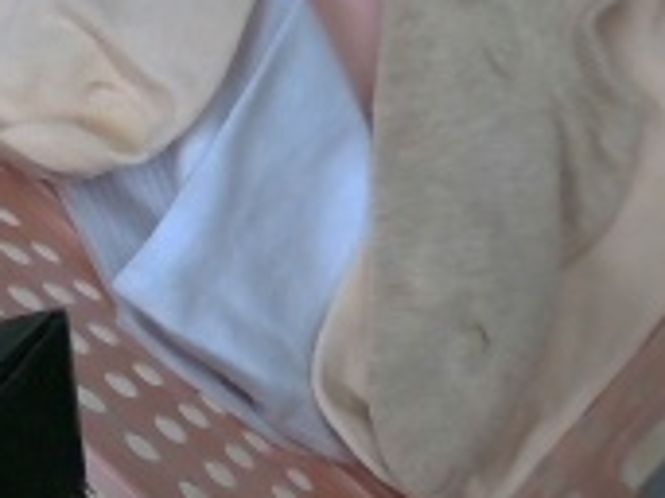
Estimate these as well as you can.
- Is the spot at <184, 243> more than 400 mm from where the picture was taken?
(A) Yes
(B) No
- B
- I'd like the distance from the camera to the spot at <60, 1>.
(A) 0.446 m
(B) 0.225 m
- B
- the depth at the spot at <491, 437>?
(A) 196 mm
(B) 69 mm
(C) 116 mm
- A
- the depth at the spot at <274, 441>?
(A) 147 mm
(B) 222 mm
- B
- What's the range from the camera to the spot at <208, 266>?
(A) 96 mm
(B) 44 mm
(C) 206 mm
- C
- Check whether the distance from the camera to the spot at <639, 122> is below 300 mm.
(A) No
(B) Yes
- B
